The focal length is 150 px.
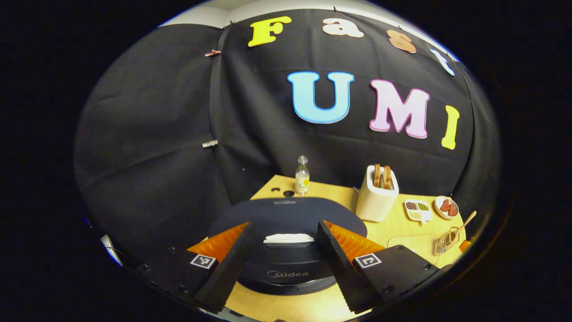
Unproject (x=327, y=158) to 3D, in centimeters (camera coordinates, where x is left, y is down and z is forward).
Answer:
(-21.0, -2.8, 72.6)

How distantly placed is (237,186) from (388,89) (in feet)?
3.75

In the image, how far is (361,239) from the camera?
9.8 cm

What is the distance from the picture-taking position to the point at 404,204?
48.4cm

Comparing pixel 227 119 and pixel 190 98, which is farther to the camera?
pixel 227 119

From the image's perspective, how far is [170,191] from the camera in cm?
57.3

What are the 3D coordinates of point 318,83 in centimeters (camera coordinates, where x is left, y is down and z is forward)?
(-15.6, -44.4, 59.3)

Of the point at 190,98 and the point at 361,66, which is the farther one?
the point at 190,98

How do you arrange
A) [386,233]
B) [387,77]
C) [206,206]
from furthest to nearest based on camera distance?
[206,206]
[387,77]
[386,233]

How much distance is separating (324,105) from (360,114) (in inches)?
7.26

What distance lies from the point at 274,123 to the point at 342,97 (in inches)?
15.27

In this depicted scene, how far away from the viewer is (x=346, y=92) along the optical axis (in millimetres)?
567

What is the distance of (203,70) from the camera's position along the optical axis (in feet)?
2.00

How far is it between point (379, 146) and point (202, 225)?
1.20 m

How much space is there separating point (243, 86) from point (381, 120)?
30.64 inches

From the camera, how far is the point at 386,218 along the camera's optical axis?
438 mm

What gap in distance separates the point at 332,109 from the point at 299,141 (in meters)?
0.25

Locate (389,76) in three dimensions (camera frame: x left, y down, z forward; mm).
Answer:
(-496, -478, 432)

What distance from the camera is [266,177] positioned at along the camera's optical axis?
89.6 cm

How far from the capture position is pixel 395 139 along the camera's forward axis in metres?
0.56

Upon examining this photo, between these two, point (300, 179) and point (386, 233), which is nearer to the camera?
point (386, 233)

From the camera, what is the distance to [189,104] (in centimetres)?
61.4

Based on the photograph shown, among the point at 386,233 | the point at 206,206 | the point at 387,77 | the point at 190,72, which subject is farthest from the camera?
the point at 206,206
